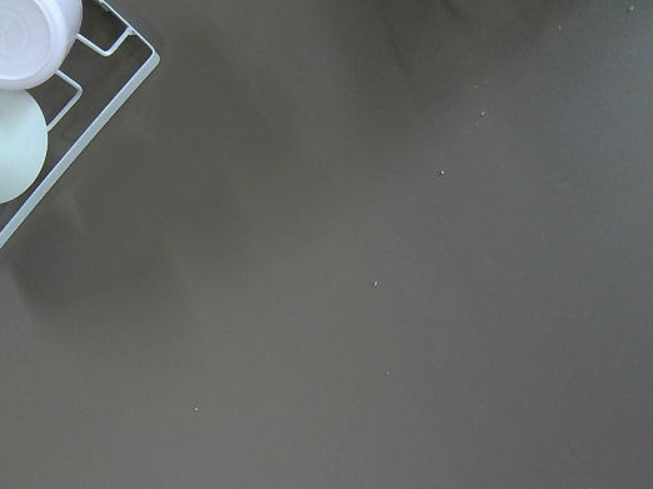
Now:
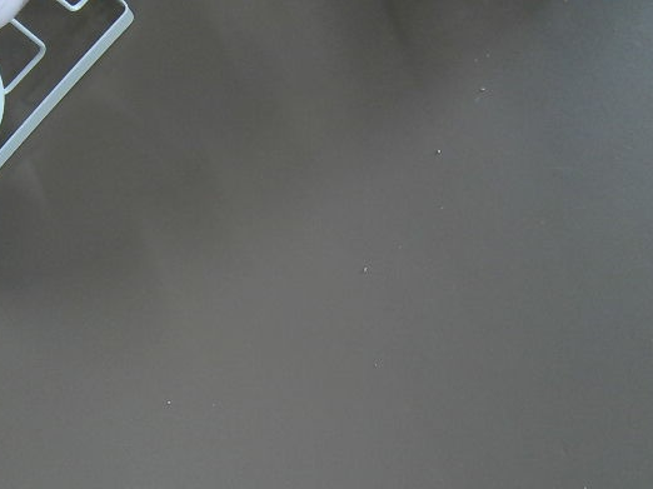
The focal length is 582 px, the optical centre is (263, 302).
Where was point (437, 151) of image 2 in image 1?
[440, 172]
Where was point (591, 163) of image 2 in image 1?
[588, 179]
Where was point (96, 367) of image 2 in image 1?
[130, 376]
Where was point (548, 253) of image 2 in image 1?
[549, 264]
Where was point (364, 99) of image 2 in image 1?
[371, 126]
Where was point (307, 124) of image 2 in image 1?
[319, 150]
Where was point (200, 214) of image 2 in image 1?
[223, 235]
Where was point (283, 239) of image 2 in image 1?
[299, 256]
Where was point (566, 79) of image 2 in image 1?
[561, 101]
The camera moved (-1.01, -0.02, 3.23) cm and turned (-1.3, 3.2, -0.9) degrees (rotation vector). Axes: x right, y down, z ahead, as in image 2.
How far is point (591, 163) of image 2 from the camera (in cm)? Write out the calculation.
In image 1: (588, 179)
Lens distortion: small
Without the rotation = (588, 179) rotated by (1.3, -3.2, 0.9) degrees = (550, 174)
Disparity in x = 550 - 591 = -41 px
Pixels from centre = 550 - 263 = 287 px
Depth = (focal length * move right - pixels from centre * move ahead) / disparity = (582 * (-1.01) - 287 * 3.23) / (-41) = (-587.82 - 927.01) / (-41) = -1514.83 / (-41) = 36.9 cm
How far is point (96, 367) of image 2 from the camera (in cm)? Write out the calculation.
In image 1: (130, 376)
Lens distortion: small
Without the rotation = (130, 376) rotated by (1.3, -3.2, 0.9) degrees = (95, 361)
Disparity in y = 361 - 367 = -6 px, too small to triangulate
Depth ≈ 40.1 cm
